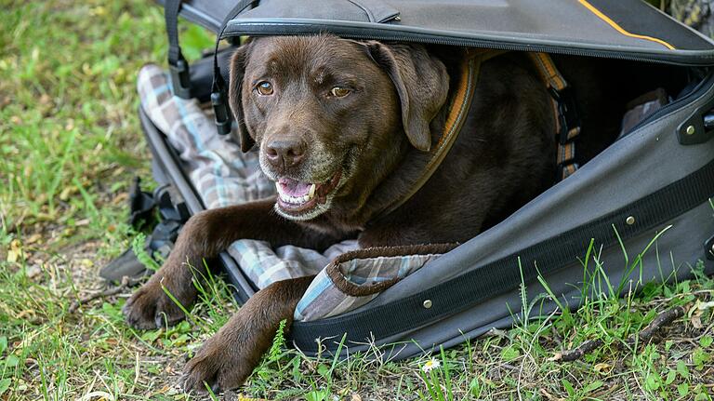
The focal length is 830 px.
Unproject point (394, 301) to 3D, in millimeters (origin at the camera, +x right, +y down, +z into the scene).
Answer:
(117, 314, 2574)

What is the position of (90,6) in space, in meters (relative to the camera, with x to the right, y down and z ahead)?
(-1.81, -1.32, 5.66)

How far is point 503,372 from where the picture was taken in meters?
2.53

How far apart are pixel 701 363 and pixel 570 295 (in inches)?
17.7

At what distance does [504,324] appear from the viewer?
105 inches

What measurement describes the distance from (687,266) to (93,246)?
239cm

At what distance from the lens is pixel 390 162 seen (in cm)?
282

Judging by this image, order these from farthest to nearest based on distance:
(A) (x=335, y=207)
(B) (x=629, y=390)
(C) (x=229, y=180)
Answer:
1. (C) (x=229, y=180)
2. (A) (x=335, y=207)
3. (B) (x=629, y=390)

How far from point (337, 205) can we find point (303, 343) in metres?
0.52

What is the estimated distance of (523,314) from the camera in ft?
8.67

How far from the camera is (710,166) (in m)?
2.66

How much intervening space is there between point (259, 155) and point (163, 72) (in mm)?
1531

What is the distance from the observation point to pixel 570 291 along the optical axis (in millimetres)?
2713

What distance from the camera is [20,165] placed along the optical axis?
13.4ft

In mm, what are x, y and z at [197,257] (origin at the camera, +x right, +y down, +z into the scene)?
(-585, 208, 3047)

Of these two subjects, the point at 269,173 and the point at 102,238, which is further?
the point at 102,238

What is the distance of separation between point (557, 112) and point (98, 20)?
353cm

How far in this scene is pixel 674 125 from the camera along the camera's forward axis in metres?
2.58

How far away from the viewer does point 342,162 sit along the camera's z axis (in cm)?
270

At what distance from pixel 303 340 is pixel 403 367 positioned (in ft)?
1.09

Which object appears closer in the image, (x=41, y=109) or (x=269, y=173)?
(x=269, y=173)

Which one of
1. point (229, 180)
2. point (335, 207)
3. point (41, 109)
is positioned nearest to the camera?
point (335, 207)

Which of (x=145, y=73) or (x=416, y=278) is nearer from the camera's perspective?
(x=416, y=278)
